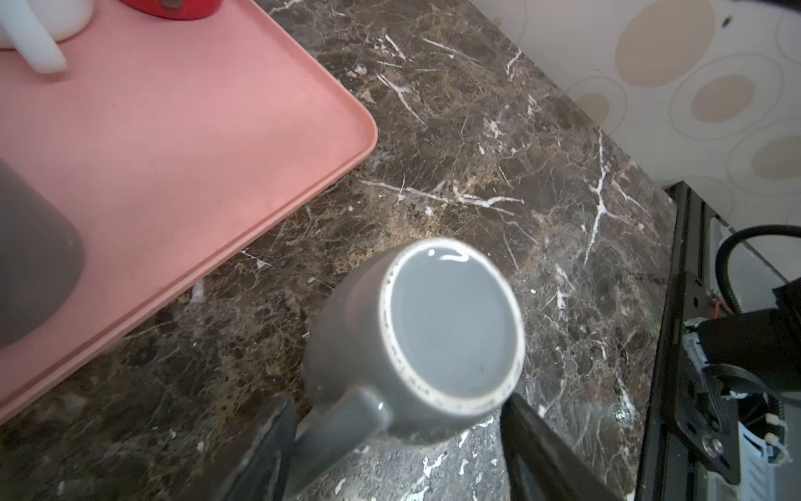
### is the pink tray near (193, 127) down or up from the grey mug in the frame
up

### Against the handle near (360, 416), is the pink tray near (193, 127) positioned right or left in this shot?
left

### Which way, up or down in the image, would the pink tray near (193, 127) have to slide to end up at the handle?
down

